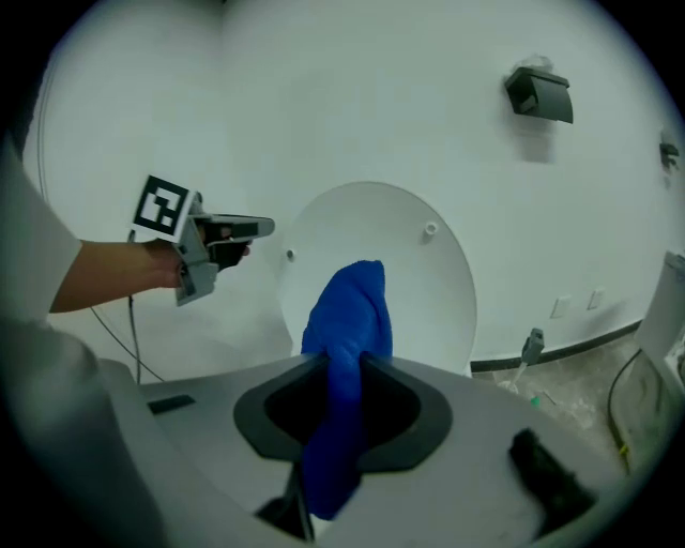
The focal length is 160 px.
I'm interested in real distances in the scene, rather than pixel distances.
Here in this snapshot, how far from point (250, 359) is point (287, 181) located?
30.22 inches

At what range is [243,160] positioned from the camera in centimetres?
55.9

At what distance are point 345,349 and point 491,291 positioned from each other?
61.2 centimetres

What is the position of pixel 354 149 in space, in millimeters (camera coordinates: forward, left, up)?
(423, -33, 380)

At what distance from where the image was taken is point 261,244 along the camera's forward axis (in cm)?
72.0

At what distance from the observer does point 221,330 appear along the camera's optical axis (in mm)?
526

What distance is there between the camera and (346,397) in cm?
8.7

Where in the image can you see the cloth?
(348, 317)

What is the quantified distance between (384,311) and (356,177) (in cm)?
48.0

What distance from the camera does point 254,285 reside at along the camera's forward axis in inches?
27.02

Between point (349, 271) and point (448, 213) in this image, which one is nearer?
point (349, 271)

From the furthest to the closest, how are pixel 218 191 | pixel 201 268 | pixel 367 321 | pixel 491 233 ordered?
pixel 218 191 → pixel 491 233 → pixel 201 268 → pixel 367 321

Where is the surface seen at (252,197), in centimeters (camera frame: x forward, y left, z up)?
(63.2, 41.4, 34.3)

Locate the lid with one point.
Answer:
(424, 284)

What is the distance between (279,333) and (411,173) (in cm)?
89.6

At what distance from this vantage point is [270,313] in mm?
754

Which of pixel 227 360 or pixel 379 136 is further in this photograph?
pixel 227 360

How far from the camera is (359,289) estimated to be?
11.5cm

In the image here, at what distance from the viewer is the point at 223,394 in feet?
0.14
